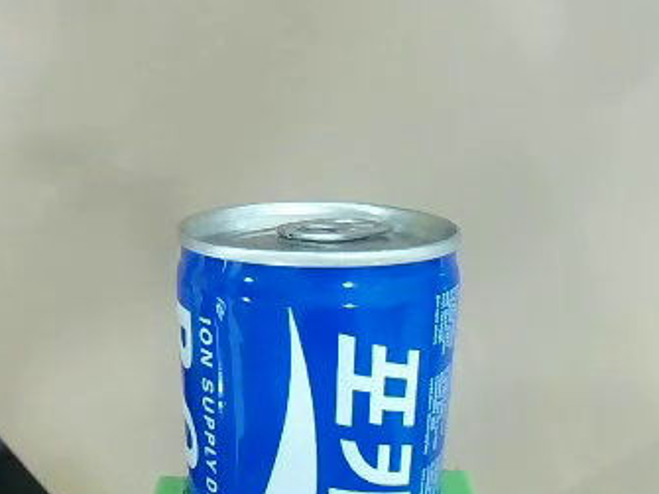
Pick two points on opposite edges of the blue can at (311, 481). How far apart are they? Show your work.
Real size ≈ 4.4 cm
Edge pixels: (187, 480), (439, 483)
Size in pixels = √((439 - 187)² + (483 - 480)²) = 252 px
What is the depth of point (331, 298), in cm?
10.3
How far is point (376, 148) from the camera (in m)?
0.372
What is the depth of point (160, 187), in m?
0.397
